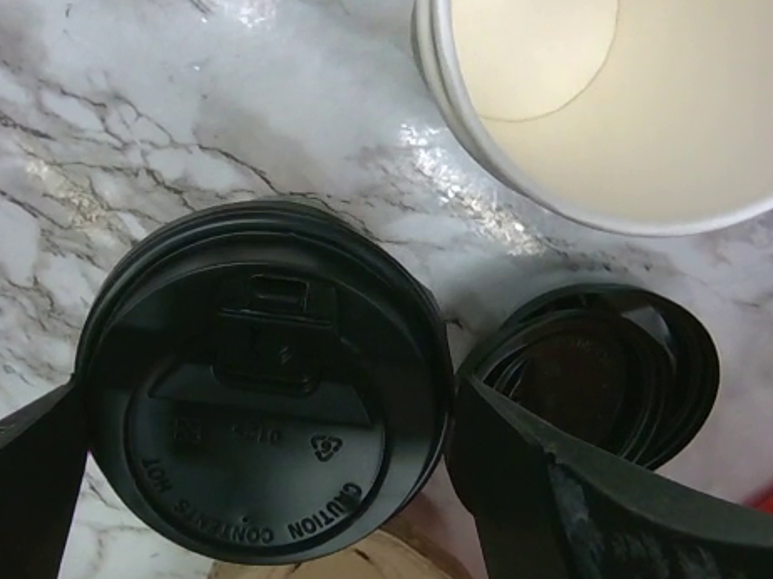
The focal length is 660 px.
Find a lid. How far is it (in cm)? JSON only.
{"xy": [266, 375], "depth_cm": 14.3}
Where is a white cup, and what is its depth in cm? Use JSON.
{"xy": [623, 57], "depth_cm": 19.7}
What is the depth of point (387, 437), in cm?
14.7
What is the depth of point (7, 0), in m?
0.227
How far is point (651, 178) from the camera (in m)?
0.141
